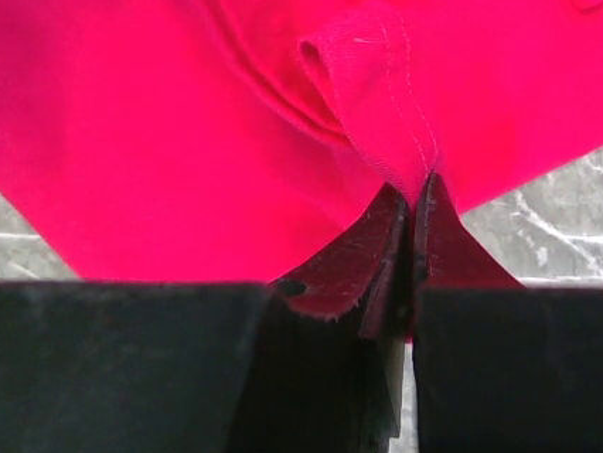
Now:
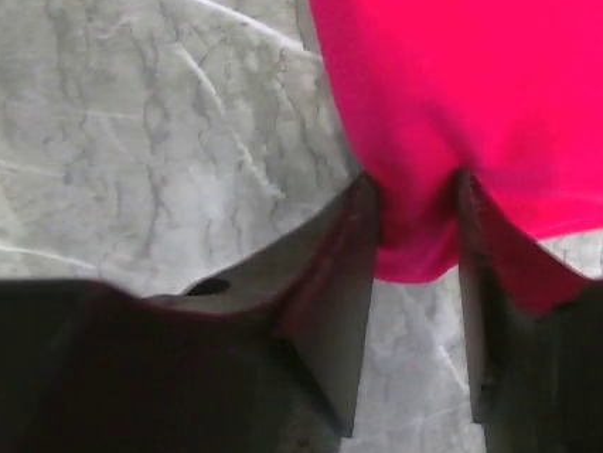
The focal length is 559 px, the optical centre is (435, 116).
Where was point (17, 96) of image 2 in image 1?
out of view
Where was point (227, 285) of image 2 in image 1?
on the gripper
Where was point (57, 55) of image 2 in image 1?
out of view
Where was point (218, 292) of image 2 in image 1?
on the gripper
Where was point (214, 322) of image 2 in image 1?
on the gripper
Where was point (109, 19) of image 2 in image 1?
out of view
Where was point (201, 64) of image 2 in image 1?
[26, 267]
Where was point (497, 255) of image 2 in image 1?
on the gripper
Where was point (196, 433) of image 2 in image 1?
on the gripper
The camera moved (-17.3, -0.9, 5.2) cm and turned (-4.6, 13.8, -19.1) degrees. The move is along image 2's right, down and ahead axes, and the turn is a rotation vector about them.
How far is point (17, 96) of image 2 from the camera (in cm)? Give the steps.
Same point in image 1: out of view, so can't triangulate
Depth: about 12.3 cm
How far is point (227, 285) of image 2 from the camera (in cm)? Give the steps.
Same point in image 1: it moves with the camera, so can't triangulate
Depth: about 7.5 cm
